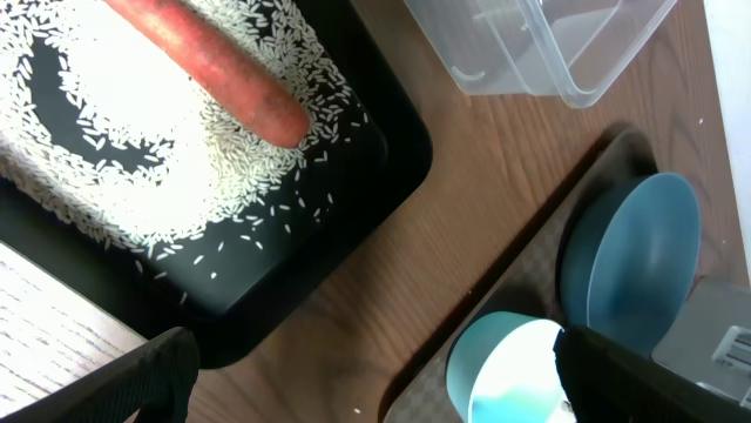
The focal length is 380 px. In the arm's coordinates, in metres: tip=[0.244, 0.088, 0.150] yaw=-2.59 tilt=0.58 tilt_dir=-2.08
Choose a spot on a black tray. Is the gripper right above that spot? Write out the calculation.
Black tray: pixel (232, 315)
Spot straight below the gripper: (248, 224)
Offset right in the picture ≈ -0.012 m
Offset up in the picture ≈ -0.055 m
Picture right, in the arm's axes = (cos(yaw), sin(yaw)) = (cos(-2.59), sin(-2.59)) = (-0.852, -0.524)
Picture up, in the arm's axes = (-sin(yaw), cos(yaw)) = (0.524, -0.852)
Move = offset right × picture right + offset up × picture up = -0.012 × (-0.852, -0.524) + (-0.055) × (0.524, -0.852) = (-0.019, 0.053) m
New position = tip + move = (0.244, 0.088) + (-0.019, 0.053) = (0.225, 0.141) m
Length of the move = √((-0.019)² + 0.053²) = 0.056 m
Lined up (within 0.02 m)? 0.056 ≥ 0.02, so no
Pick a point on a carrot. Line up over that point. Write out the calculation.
Carrot: pixel (243, 88)
Spot straight below the gripper: (248, 224)
Offset right in the picture ≈ -0.004 m
Offset up in the picture ≈ 0.075 m
Picture right, in the arm's axes = (cos(yaw), sin(yaw)) = (cos(-2.59), sin(-2.59)) = (-0.852, -0.524)
Picture up, in the arm's axes = (-sin(yaw), cos(yaw)) = (0.524, -0.852)
Move = offset right × picture right + offset up × picture up = -0.004 × (-0.852, -0.524) + 0.075 × (0.524, -0.852) = (0.043, -0.062) m
New position = tip + move = (0.244, 0.088) + (0.043, -0.062) = (0.287, 0.026) m
Length of the move = √(0.043² + (-0.062)²) = 0.075 m
Lined up already (within 0.02 m)? 0.075 ≥ 0.02, so no
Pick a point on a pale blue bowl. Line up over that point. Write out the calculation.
Pale blue bowl: pixel (631, 248)
Spot straight below the gripper: (248, 224)
Offset right in the picture ≈ 0.414 m
Offset up in the picture ≈ -0.067 m
Picture right, in the arm's axes = (cos(yaw), sin(yaw)) = (cos(-2.59), sin(-2.59)) = (-0.852, -0.524)
Picture up, in the arm's axes = (-sin(yaw), cos(yaw)) = (0.524, -0.852)
Move = offset right × picture right + offset up × picture up = 0.414 × (-0.852, -0.524) + (-0.067) × (0.524, -0.852) = (-0.388, -0.160) m
New position = tip + move = (0.244, 0.088) + (-0.388, -0.160) = (-0.144, -0.072) m
Length of the move = √((-0.388)² + (-0.160)²) = 0.420 m
Lined up already (within 0.02 m)? 0.420 ≥ 0.02, so no
